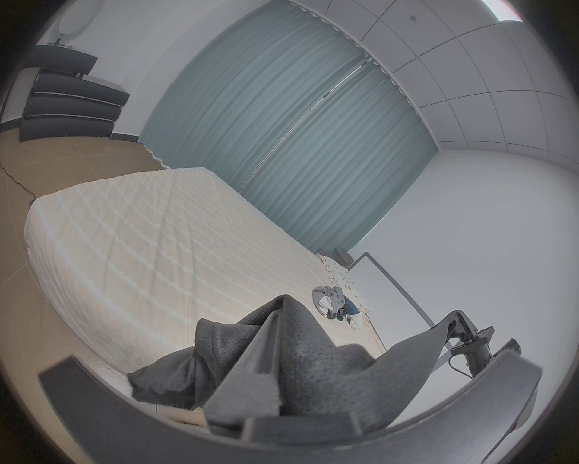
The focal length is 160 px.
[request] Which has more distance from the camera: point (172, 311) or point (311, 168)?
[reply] point (311, 168)
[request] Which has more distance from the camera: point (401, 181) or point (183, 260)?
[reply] point (401, 181)
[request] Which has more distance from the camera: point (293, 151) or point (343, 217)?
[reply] point (343, 217)
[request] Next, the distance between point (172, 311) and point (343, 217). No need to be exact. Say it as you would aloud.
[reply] two hundred three centimetres
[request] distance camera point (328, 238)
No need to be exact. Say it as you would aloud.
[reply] two hundred twelve centimetres
